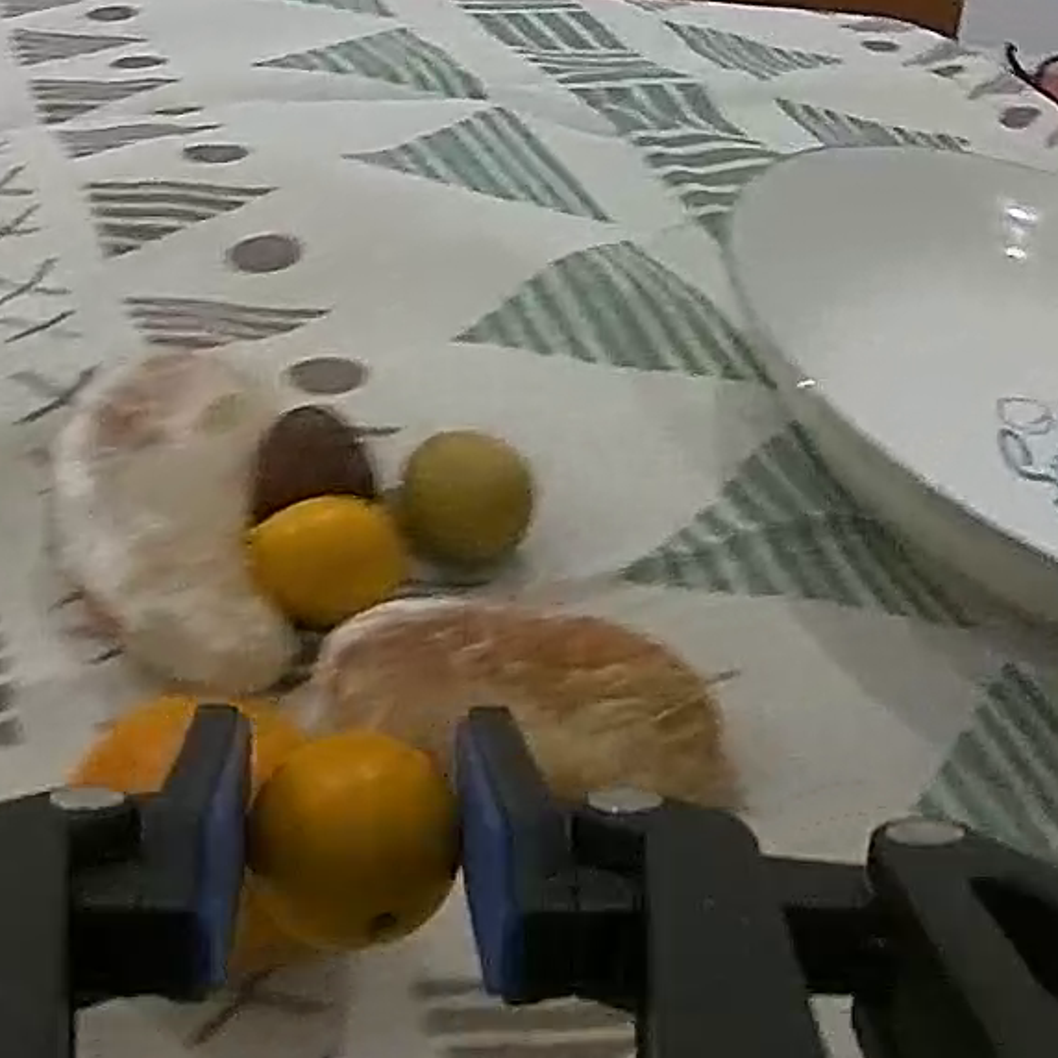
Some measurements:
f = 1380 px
### what's the camera-frame offset from the small orange fruit @ [354, 840] to the yellow-orange fruit @ [326, 559] (left/right, up/down, forward/back)?
left 0.6 cm / up 1.4 cm / forward 12.4 cm

### If someone dragged the small orange fruit @ [354, 840] to the greenish round fruit @ [465, 498], would that drag bring the object closer to the camera or farther from it?
farther

### Hey, in this wrist-cam shot, is the small orange fruit @ [354, 840] down or up from the dark brown fruit @ [313, 461]?
down

